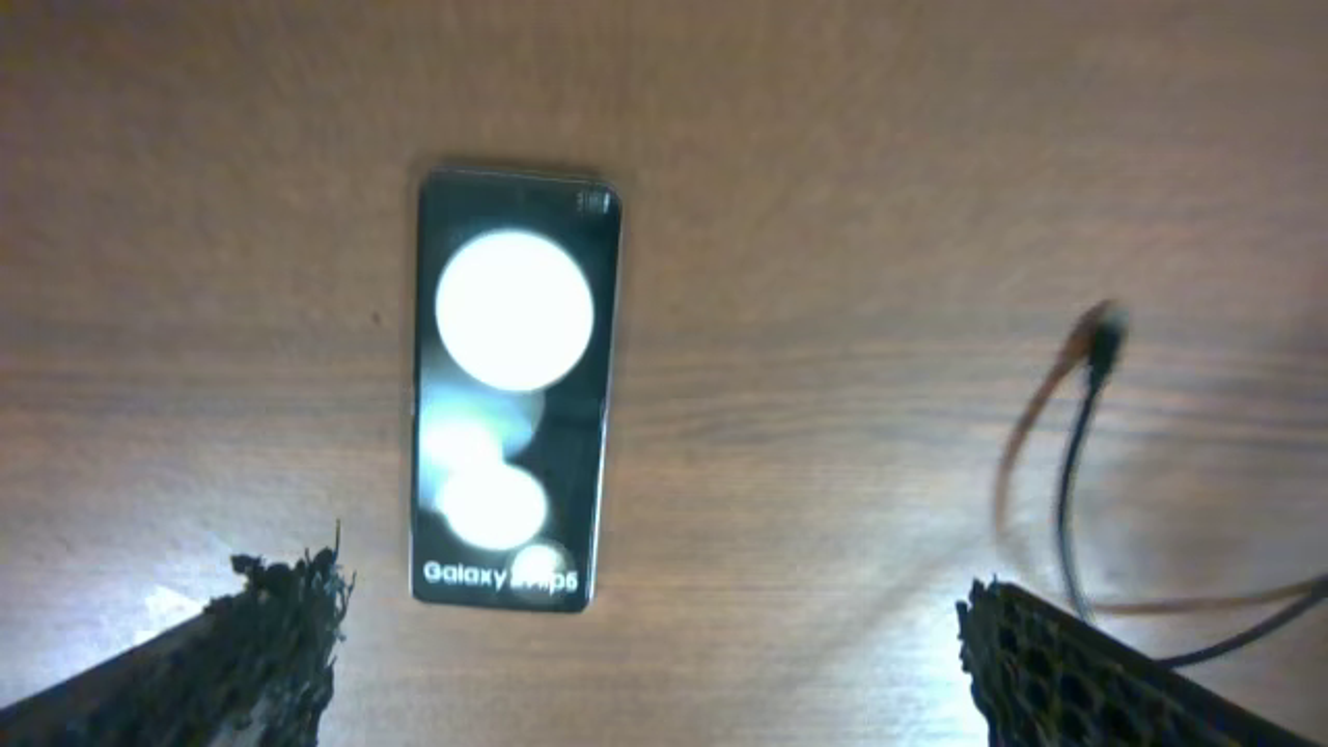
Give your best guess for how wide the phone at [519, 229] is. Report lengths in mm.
around 71 mm
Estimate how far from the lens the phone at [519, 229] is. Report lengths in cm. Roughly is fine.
around 24 cm
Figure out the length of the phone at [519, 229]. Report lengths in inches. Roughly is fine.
around 6 in
